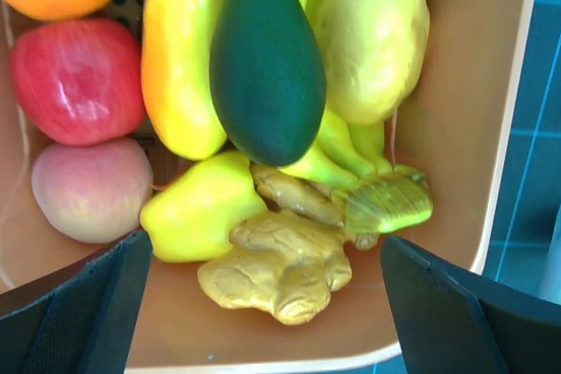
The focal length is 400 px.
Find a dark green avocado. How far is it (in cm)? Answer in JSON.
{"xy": [267, 72], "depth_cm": 18.0}
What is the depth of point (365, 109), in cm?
22.6
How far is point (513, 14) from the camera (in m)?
0.168
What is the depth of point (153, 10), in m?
0.211
